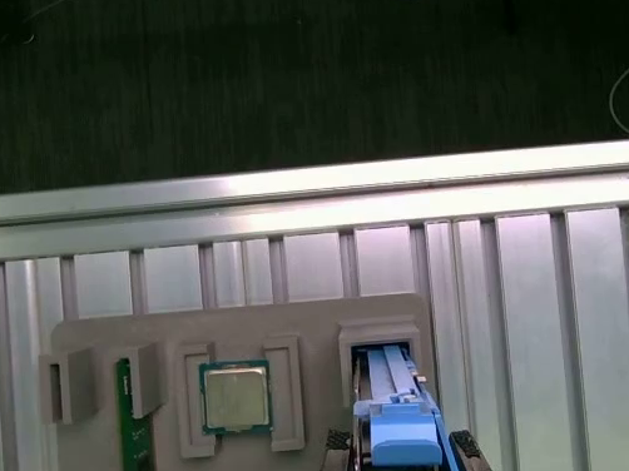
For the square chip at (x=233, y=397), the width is 36 millimetres.
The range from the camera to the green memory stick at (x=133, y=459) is 247 millimetres.
